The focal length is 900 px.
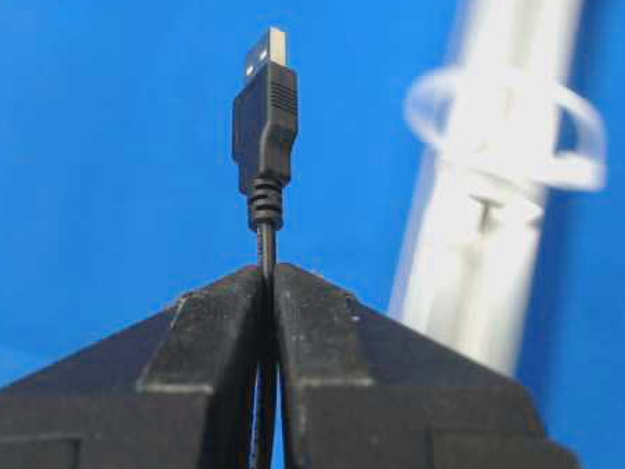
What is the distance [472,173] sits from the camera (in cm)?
26.7

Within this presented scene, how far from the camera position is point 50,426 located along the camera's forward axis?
0.273ft

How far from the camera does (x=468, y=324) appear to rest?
0.846ft

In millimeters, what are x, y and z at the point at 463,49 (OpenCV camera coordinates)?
(53, -65, 320)

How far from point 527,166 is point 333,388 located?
18.9 cm

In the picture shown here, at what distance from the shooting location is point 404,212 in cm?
29.6

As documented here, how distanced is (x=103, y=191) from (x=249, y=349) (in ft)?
0.559

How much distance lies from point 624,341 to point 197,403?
0.739ft

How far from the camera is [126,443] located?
8.1cm

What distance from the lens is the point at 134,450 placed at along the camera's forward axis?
80 mm

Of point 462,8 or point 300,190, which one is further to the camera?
point 462,8

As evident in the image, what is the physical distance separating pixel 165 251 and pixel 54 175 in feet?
0.145

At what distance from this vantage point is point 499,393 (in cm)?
9.3

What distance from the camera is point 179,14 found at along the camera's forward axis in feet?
1.044

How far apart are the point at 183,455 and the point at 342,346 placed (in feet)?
0.101

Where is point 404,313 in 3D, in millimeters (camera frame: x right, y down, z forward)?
(28, 24, 275)

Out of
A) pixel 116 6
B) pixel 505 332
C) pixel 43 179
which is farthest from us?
pixel 116 6

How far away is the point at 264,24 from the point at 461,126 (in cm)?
8.5

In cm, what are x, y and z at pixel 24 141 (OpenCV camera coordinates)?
(-9.3, -3.0, 28.7)

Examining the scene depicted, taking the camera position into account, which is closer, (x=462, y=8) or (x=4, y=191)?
(x=4, y=191)

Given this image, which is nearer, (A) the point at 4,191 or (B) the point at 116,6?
(A) the point at 4,191

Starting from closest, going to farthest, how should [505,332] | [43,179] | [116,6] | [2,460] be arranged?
1. [2,460]
2. [505,332]
3. [43,179]
4. [116,6]

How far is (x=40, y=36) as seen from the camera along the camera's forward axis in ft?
1.006
